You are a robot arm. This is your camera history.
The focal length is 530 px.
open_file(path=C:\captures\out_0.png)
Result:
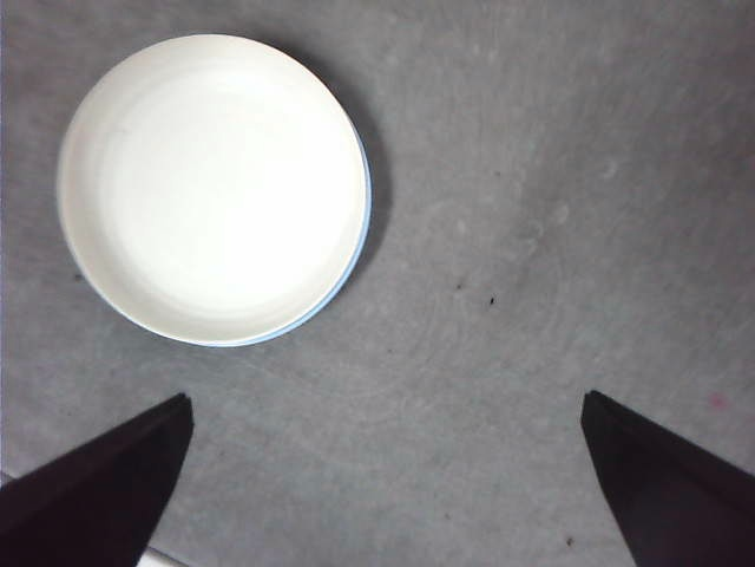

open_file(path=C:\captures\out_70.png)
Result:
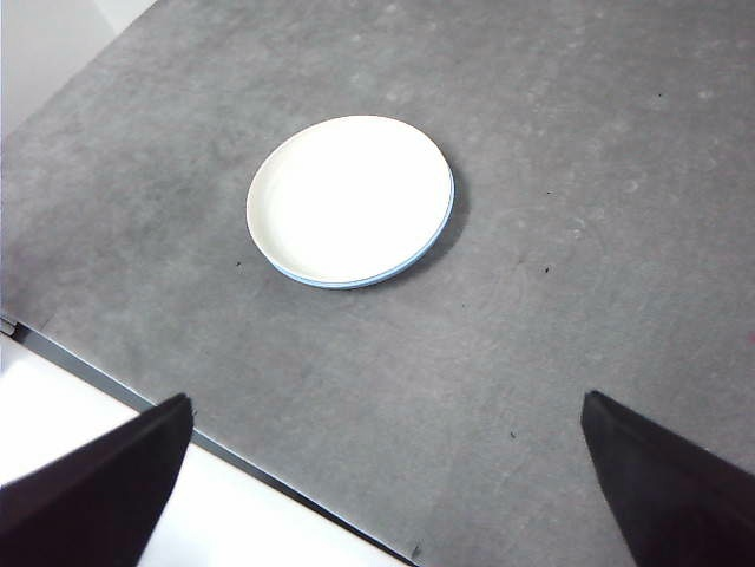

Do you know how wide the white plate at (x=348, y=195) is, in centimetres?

about 19.9 centimetres

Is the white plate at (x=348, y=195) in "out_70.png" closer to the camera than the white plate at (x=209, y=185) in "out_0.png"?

no

